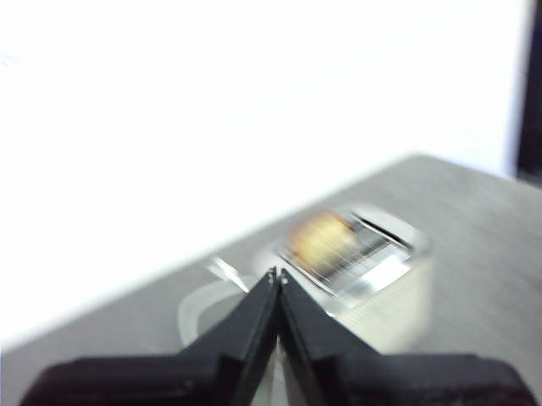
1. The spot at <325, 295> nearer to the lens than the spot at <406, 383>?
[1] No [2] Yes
1
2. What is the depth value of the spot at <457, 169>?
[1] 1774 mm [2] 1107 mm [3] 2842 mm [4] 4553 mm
2
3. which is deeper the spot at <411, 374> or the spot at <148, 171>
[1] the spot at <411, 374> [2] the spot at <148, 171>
2
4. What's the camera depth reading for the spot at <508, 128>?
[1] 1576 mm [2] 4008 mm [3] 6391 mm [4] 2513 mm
1
